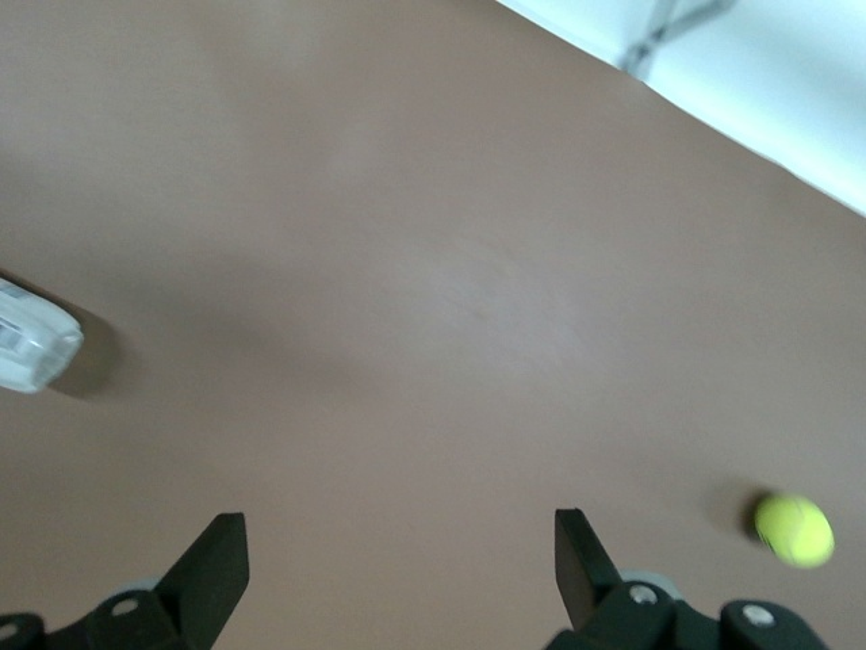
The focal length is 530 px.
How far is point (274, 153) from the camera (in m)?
0.48
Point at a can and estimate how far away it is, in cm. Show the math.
Position in the image: (34, 339)
Opposite edges: (41, 297), (41, 389)
Span in pixels = 389 - 297 = 92 px
Physical span ≈ 7.7 cm
Depth = focal length * physical span / span in pixels = 530 * 7.7 / 92 = 44.4 cm
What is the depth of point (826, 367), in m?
0.59
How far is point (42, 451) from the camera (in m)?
0.47
